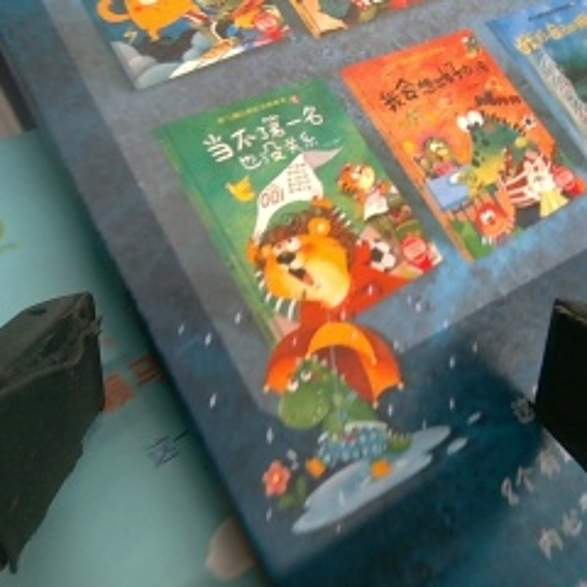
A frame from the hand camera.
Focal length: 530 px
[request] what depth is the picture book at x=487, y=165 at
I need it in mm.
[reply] Around 119 mm.
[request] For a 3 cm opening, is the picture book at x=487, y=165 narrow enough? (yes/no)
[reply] No.
